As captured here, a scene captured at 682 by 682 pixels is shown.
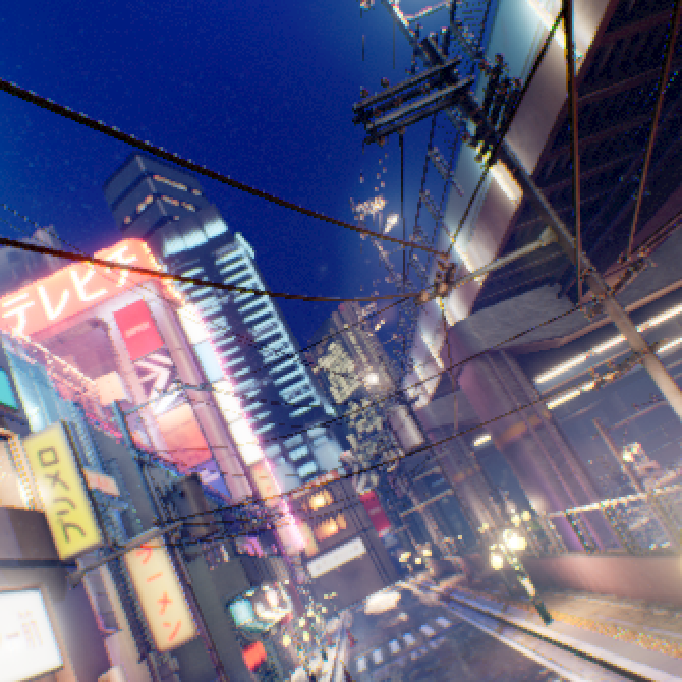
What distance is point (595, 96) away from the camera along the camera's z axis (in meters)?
13.6

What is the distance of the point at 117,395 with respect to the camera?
44291 mm

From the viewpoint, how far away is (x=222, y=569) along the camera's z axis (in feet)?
75.2

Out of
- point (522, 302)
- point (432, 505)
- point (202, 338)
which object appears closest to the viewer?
point (522, 302)

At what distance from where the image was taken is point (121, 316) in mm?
48035

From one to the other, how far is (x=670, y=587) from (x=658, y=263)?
1486cm

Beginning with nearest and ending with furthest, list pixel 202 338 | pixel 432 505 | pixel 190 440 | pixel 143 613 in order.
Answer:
pixel 143 613
pixel 190 440
pixel 202 338
pixel 432 505

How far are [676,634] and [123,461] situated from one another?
61.9ft

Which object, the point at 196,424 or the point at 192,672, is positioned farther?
the point at 196,424

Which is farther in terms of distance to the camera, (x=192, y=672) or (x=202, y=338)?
(x=202, y=338)

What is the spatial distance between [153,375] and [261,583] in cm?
2480

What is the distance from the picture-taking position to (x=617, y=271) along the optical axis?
22.5m

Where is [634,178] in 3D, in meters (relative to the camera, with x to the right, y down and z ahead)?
(7.63, -4.27, 17.90)

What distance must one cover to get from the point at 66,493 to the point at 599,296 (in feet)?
32.2

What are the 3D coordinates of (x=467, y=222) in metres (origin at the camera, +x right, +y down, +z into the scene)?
(3.76, -3.58, 20.37)

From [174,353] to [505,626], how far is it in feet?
112

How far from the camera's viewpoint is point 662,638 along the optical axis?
11728 millimetres

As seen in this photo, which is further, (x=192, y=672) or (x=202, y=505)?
(x=192, y=672)

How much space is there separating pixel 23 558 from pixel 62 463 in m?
2.32

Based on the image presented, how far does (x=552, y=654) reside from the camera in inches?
579

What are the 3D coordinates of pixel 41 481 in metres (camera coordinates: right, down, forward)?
(-5.78, 2.71, 12.05)

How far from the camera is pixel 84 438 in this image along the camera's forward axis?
21.7m

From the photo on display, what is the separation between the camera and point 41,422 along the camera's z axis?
57.4ft
